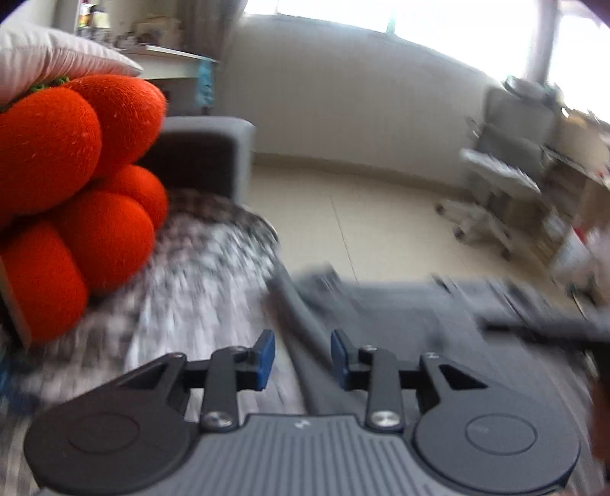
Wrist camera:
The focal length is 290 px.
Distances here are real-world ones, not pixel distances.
What is the distance between pixel x=375, y=226 and pixel x=275, y=181, measured point to point?
70.3 cm.
Estimate the distance that separates pixel x=93, y=415 and pixel x=67, y=158.
23.1 cm.
Looking at this photo, would you say pixel x=93, y=415 is nearer to the camera than pixel x=67, y=158? Return a boolean.
True
What's the range from the camera to pixel x=275, y=181?
171.9 cm.
From this vantage point, how far off is pixel x=474, y=300?
34.8 cm.
